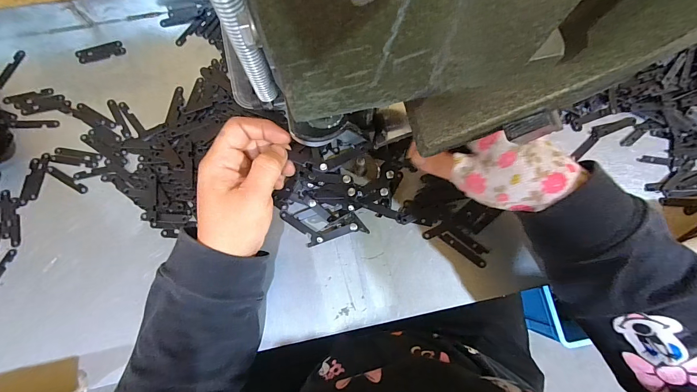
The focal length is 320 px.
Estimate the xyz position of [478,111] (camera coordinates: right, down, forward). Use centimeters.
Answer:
(6.5, -4.2, 16.0)

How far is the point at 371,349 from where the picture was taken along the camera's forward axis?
1.427 ft

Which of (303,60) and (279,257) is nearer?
(303,60)

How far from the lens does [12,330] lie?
31.5 centimetres

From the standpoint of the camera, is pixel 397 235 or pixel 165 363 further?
pixel 397 235

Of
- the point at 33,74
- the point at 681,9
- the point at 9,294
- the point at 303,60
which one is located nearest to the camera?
the point at 303,60

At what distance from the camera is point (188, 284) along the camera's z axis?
24.5 centimetres

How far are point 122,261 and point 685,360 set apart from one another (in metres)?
0.465

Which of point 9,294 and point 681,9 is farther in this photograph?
point 9,294

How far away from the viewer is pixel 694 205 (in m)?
0.343

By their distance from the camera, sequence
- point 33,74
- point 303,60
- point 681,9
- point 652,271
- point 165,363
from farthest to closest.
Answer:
point 33,74 > point 165,363 > point 652,271 > point 681,9 > point 303,60

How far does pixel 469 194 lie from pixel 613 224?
90 mm

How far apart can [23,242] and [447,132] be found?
42.8 centimetres

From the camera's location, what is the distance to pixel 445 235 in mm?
333

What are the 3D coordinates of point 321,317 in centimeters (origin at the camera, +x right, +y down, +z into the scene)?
(-2.7, 11.9, 31.6)

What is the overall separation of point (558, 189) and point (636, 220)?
0.053 metres

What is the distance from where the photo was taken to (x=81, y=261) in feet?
1.085

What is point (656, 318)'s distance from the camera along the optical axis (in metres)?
0.213

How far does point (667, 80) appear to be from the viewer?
1.190ft

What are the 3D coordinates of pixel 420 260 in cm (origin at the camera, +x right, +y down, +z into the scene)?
(7.3, 6.6, 32.7)

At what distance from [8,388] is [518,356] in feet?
1.946

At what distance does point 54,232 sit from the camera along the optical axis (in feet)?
1.098
